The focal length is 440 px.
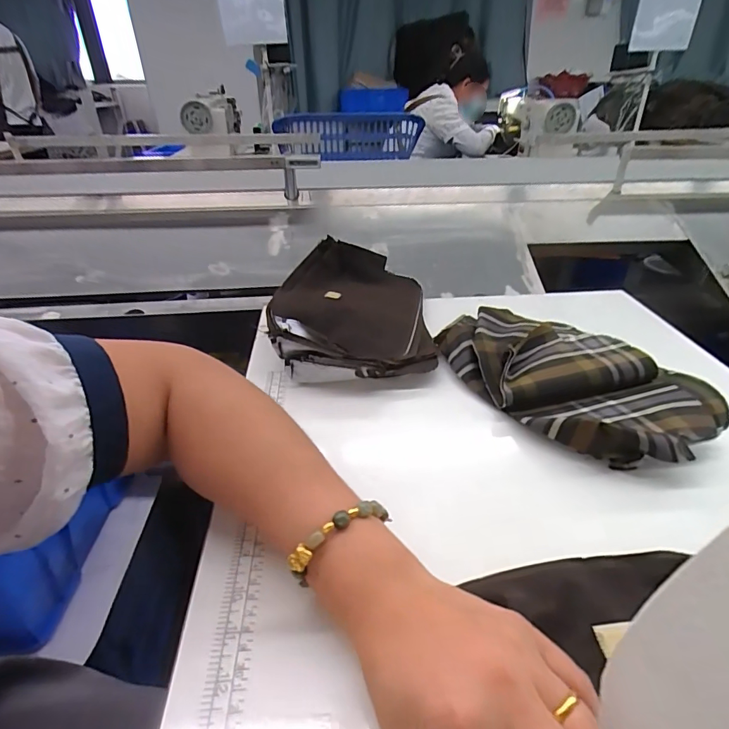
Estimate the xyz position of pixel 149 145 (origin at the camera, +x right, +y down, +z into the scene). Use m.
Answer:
(-0.602, -0.614, 1.246)

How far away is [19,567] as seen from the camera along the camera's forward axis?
51.3cm

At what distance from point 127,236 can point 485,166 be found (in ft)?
3.282

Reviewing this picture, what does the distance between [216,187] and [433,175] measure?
624mm

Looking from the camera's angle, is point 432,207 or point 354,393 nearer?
point 354,393

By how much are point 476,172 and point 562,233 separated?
1.692 ft

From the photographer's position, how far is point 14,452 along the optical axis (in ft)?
0.795

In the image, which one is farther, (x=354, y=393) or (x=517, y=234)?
(x=517, y=234)

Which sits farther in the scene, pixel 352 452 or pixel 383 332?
pixel 383 332

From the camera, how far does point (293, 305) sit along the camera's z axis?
53.7 centimetres

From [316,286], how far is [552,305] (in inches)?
13.87

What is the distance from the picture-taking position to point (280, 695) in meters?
0.241

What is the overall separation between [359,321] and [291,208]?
487 millimetres

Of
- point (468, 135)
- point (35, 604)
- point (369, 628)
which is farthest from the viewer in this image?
point (468, 135)

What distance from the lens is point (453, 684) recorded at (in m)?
0.189

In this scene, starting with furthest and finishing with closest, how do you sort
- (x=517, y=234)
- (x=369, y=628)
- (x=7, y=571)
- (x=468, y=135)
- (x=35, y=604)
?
(x=468, y=135) → (x=517, y=234) → (x=35, y=604) → (x=7, y=571) → (x=369, y=628)

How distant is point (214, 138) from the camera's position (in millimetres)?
1256

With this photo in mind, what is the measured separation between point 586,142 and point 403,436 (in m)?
1.420

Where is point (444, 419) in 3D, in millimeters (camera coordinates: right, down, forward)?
(79, 54, 440)

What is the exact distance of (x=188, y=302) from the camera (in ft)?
2.615

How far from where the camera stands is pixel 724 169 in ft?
3.285

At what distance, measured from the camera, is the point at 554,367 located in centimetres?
44.0

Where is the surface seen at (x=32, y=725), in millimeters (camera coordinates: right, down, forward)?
(-251, 274, 337)
